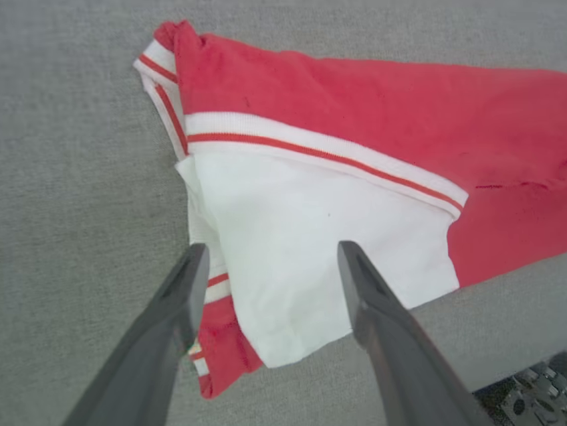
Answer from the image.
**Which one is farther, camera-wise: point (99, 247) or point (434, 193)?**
It would be point (434, 193).

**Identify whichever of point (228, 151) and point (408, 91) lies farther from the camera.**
Point (408, 91) is farther.

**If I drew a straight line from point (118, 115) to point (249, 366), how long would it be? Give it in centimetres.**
Estimated: 16.5 centimeters.

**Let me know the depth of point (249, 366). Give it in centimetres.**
Somewhere near 19.9 centimeters.

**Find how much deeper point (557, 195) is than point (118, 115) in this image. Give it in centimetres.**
Depth difference is 9.3 centimeters.

